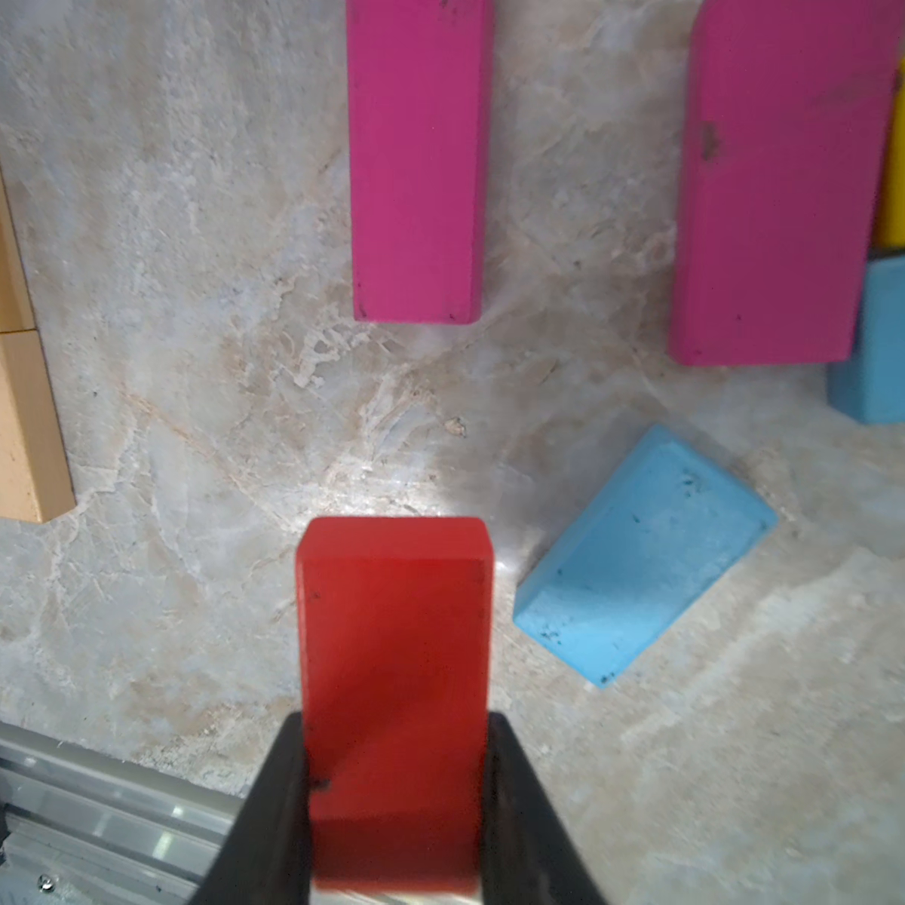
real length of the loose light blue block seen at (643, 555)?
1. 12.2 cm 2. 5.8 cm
2
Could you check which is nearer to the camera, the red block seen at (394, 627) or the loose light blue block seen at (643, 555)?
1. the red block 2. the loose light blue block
1
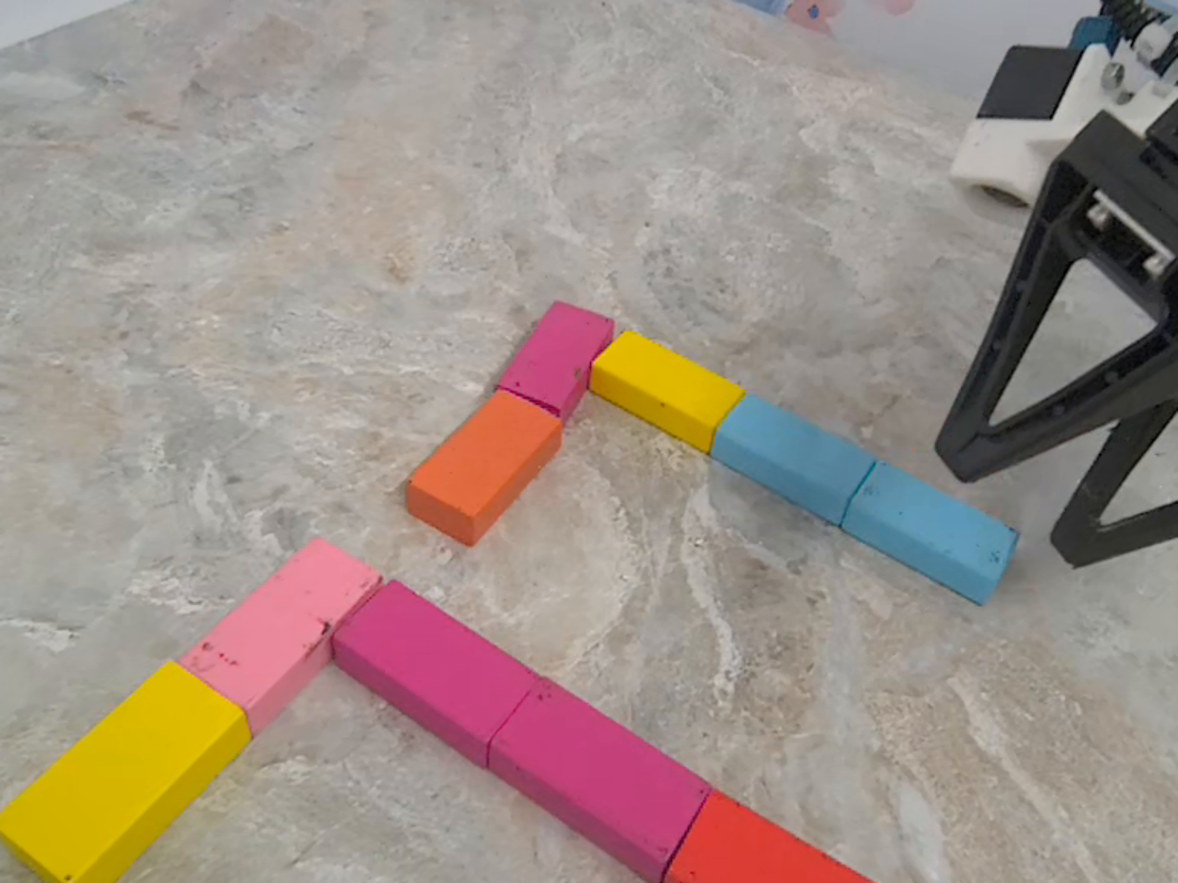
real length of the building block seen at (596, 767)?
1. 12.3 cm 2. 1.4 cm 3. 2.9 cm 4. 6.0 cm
4
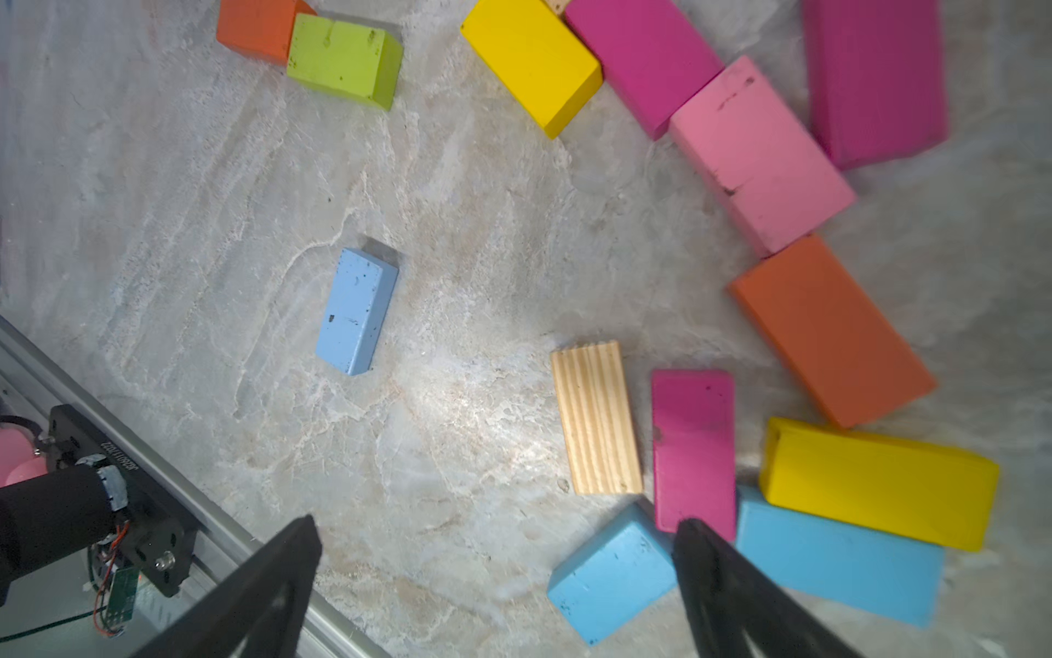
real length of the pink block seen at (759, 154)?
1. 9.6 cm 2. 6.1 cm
2
